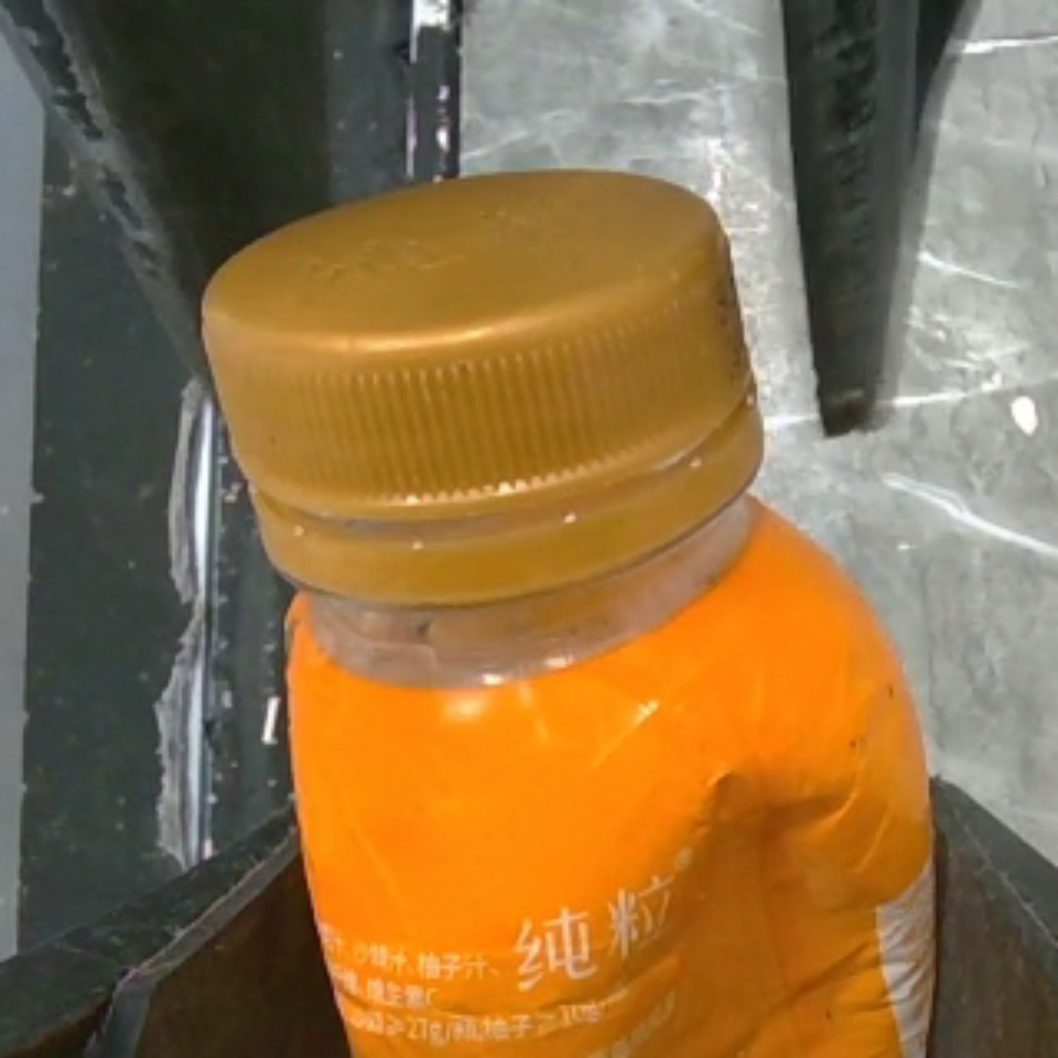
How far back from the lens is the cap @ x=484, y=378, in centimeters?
8.1 cm
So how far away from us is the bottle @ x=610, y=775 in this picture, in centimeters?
9.3 cm
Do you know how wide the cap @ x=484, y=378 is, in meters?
0.036 m
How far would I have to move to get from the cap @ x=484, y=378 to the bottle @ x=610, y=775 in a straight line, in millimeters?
30 mm
